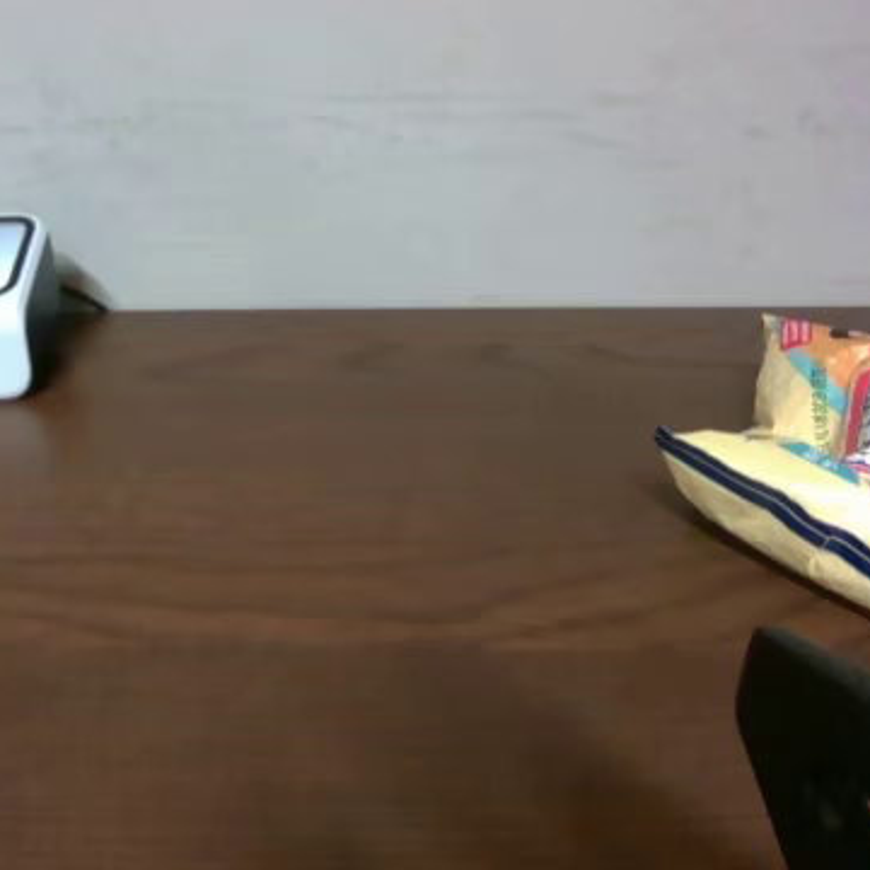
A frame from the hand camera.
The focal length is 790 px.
| the snack bag located at [839, 484] horizontal offset from tool tip (millimeters; use signs: + is right) | 214 |
| the snack bag located at [839, 484] camera depth (millimeters) | 322 |
